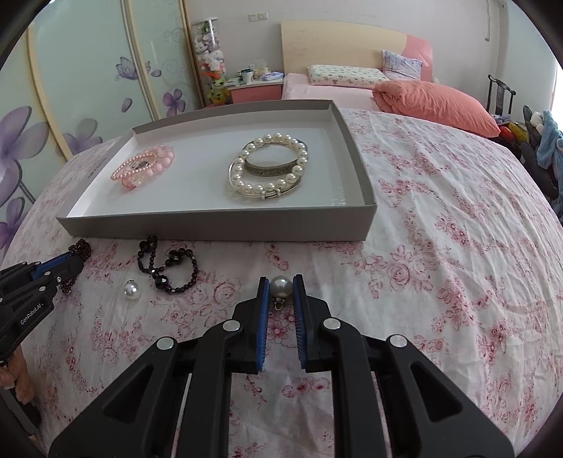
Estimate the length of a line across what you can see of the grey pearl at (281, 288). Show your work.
Physical span ≈ 1.3 cm
Edges: (281, 275), (281, 297)
Span in the image = 297 − 275 = 22 px
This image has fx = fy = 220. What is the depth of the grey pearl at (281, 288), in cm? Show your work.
Depth = focal length × physical span ÷ span in the image = 220 × 1.3 ÷ 22 = 13.0 cm
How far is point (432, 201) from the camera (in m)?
0.165
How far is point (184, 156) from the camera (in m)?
0.239
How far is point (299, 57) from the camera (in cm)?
151.1
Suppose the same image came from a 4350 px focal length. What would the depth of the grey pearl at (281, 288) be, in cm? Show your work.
Depth = focal length × physical span ÷ span in the image = 4350 × 1.3 ÷ 22 = 257.0 cm
